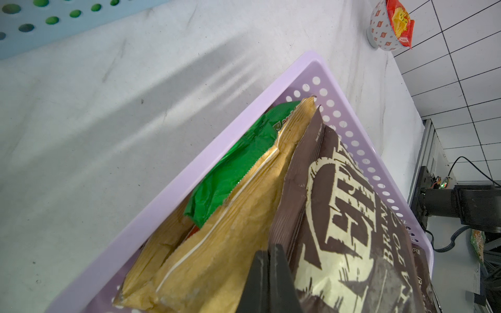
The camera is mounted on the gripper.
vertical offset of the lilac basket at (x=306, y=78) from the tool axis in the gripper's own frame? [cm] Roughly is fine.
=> up 7 cm
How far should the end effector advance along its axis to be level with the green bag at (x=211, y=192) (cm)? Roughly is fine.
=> 4 cm
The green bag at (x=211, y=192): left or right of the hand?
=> left
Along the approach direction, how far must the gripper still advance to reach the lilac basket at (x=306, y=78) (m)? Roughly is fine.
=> 0.15 m
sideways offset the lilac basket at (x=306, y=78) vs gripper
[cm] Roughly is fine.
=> right 5 cm
